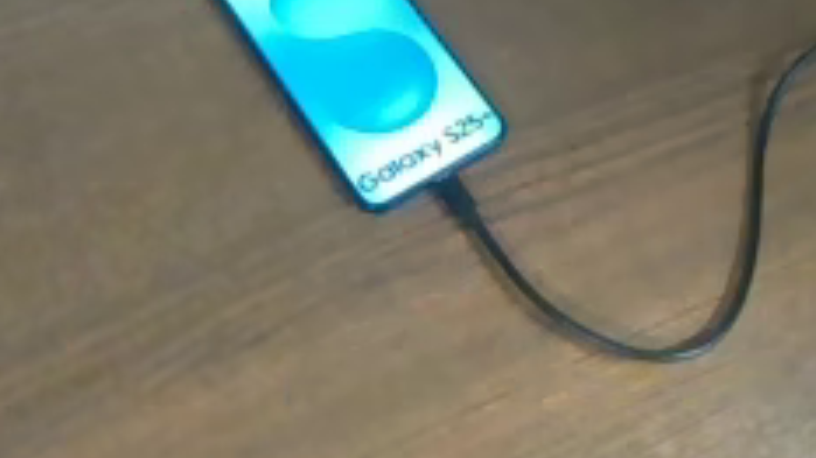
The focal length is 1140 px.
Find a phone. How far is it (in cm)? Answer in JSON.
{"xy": [386, 99], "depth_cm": 51.7}
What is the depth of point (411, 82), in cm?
52.2
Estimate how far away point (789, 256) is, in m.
0.51
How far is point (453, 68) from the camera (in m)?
0.53
